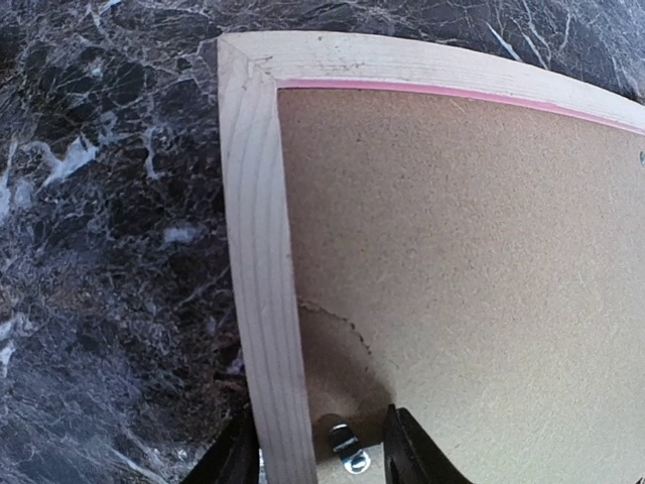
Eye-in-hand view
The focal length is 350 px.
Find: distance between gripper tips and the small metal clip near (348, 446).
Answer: 1 cm.
